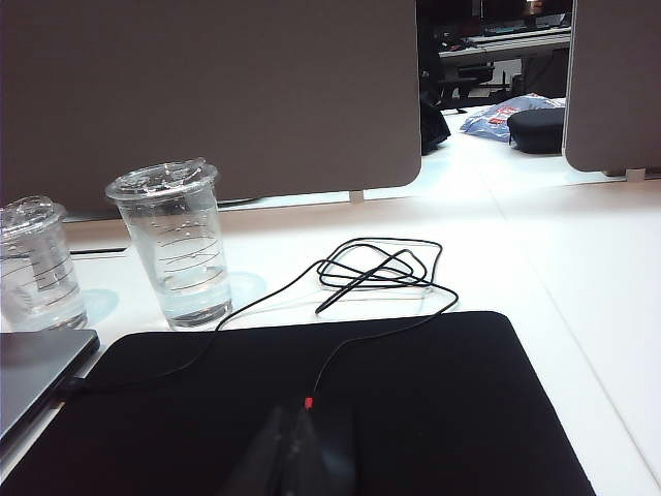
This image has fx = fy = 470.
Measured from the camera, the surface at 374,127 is 66.3 centimeters away.
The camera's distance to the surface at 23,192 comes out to 77.1 centimeters.
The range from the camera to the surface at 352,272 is 52.7 centimeters.
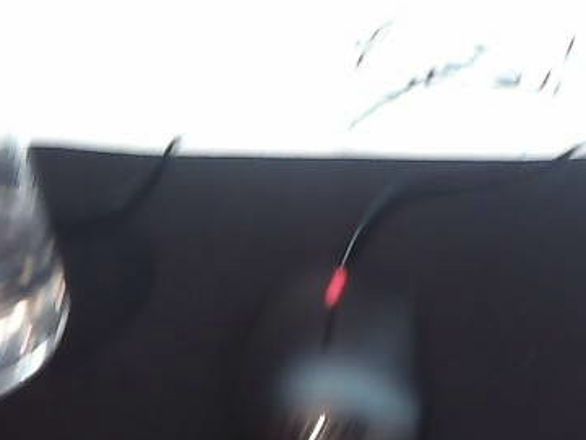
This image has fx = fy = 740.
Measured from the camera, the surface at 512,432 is 24.2 centimeters away.
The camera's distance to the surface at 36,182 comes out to 37.5 centimeters.
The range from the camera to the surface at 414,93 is 42.6 centimeters.
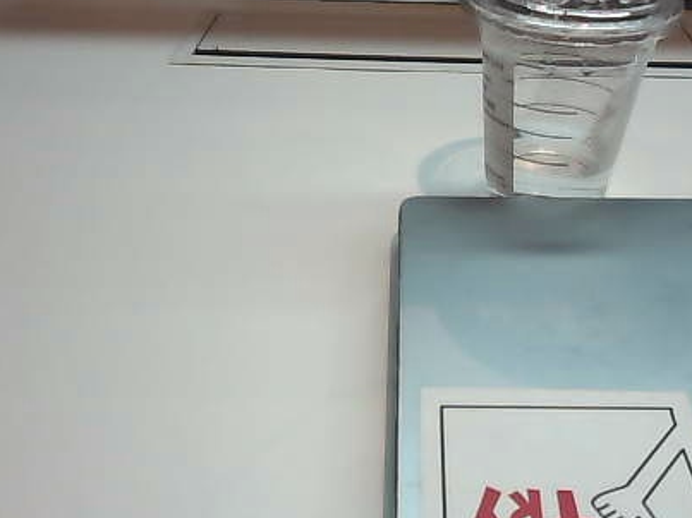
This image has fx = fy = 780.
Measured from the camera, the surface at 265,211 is 40.2 centimeters away.
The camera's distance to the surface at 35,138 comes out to 47.6 centimeters.
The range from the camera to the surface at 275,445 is 27.1 centimeters.
